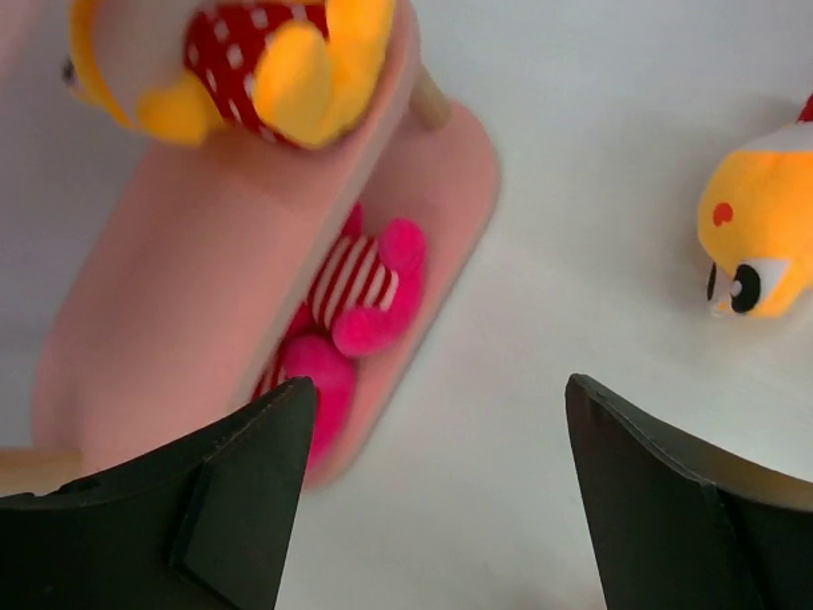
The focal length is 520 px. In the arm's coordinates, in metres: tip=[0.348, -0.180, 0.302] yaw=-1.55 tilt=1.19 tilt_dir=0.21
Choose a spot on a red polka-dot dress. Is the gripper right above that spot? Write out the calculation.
Red polka-dot dress: at (227, 36)
Where the gripper would land: (599, 440)
Offset right in the picture ≈ -0.114 m
Offset up in the picture ≈ 0.179 m
Picture right, in the arm's axes = (cos(yaw), sin(yaw)) = (cos(-1.55), sin(-1.55)) = (0.021, -1.000)
Picture up, in the arm's axes = (-sin(yaw), cos(yaw)) = (1.000, 0.021)
Move = offset right · picture right + offset up · picture up = -0.114 · (0.021, -1.000) + 0.179 · (1.000, 0.021) = (0.177, 0.118) m
Goal = tip + move = (0.348, -0.180) + (0.177, 0.118) = (0.525, -0.062) m
Length of the move = √(0.177² + 0.118²) = 0.213 m
Lined up (within 0.02 m)? 0.213 ≥ 0.02, so no
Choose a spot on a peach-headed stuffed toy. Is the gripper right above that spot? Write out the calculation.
Peach-headed stuffed toy: at (179, 70)
Where the gripper would land: (599, 440)
Offset right in the picture ≈ -0.146 m
Offset up in the picture ≈ 0.172 m
Picture right, in the arm's axes = (cos(yaw), sin(yaw)) = (cos(-1.55), sin(-1.55)) = (0.021, -1.000)
Picture up, in the arm's axes = (-sin(yaw), cos(yaw)) = (1.000, 0.021)
Move = offset right · picture right + offset up · picture up = -0.146 · (0.021, -1.000) + 0.172 · (1.000, 0.021) = (0.169, 0.150) m
Goal = tip + move = (0.348, -0.180) + (0.169, 0.150) = (0.517, -0.030) m
Length of the move = √(0.169² + 0.150²) = 0.226 m
Lined up (within 0.02 m)? 0.226 ≥ 0.02, so no
